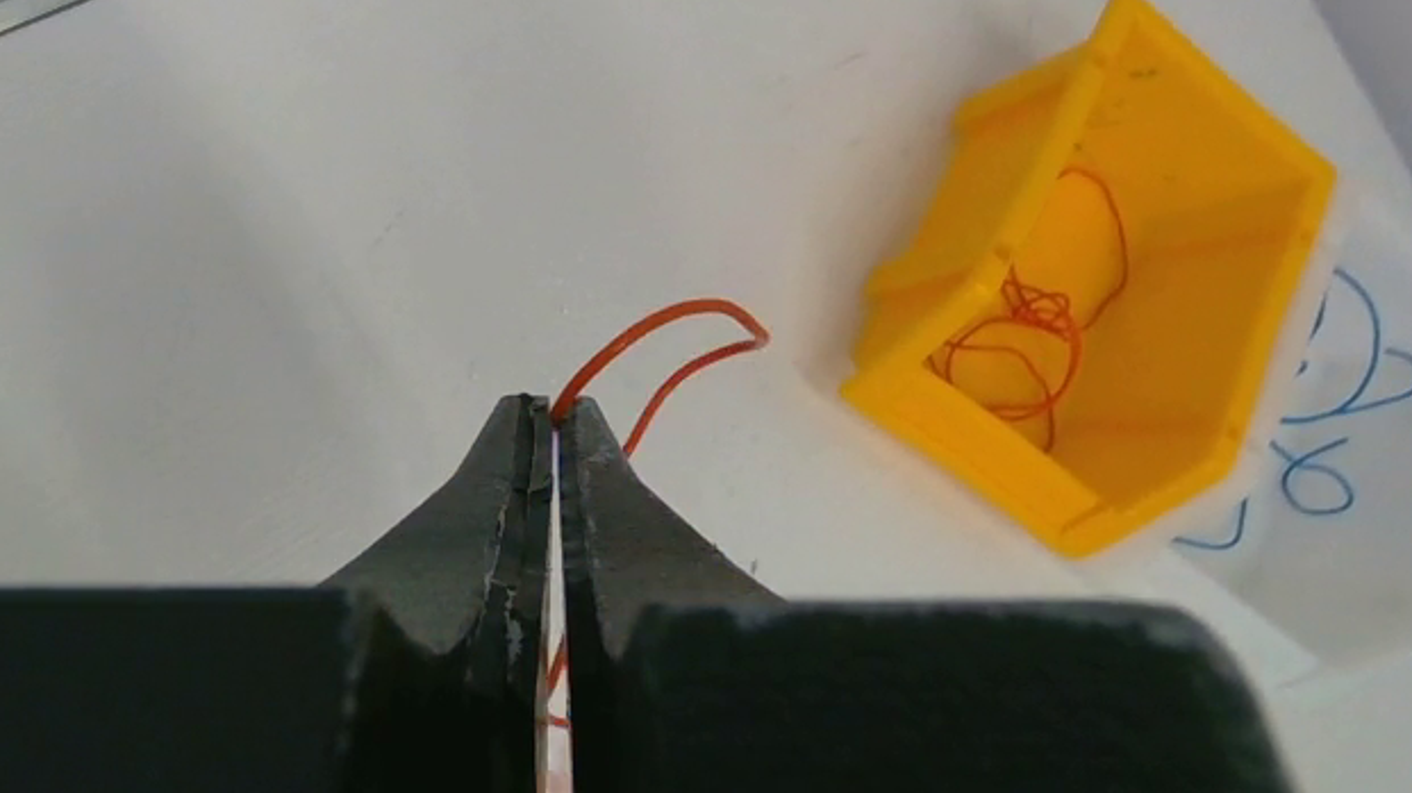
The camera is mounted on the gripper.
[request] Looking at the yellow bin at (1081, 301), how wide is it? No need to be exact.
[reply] Approx. 14 cm
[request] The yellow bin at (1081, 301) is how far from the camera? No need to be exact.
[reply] Approx. 43 cm
